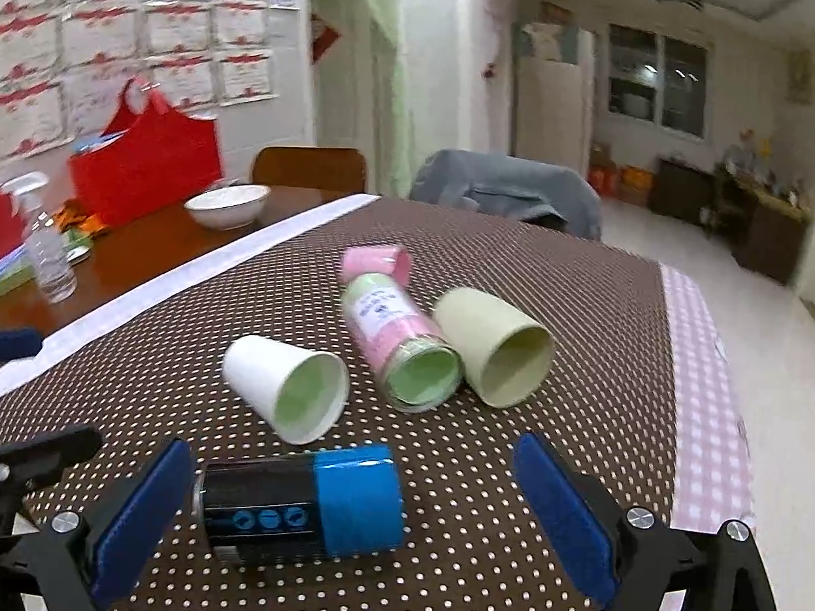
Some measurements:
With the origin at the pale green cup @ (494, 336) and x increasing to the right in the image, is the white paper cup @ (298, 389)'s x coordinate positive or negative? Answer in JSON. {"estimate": "negative"}
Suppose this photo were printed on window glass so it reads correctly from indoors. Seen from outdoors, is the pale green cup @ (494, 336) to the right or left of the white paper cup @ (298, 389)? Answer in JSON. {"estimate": "left"}
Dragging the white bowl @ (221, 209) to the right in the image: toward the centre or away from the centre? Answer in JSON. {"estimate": "toward the centre"}
